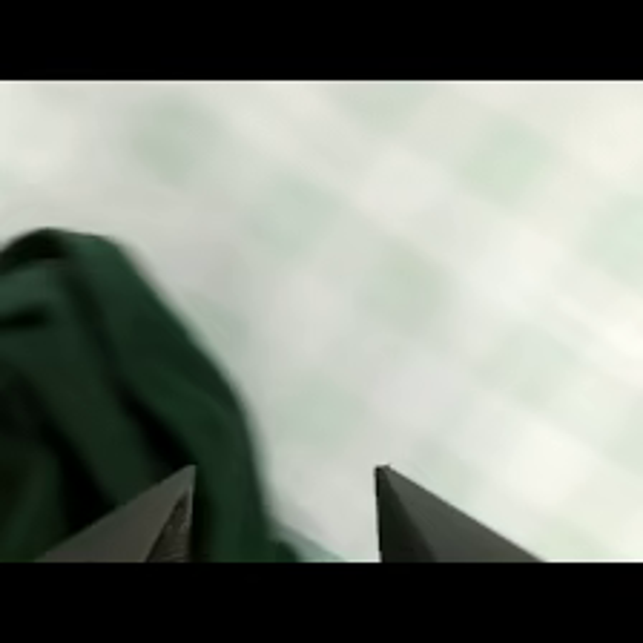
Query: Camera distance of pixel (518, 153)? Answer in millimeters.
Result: 335 mm
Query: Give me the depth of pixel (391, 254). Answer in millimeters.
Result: 344 mm
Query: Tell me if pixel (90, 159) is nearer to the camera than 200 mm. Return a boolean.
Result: false
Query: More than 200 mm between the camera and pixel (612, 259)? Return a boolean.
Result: true
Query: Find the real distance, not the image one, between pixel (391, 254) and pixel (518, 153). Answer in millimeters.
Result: 80 mm
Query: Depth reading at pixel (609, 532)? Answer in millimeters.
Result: 348 mm
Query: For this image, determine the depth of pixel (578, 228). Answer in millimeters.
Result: 334 mm
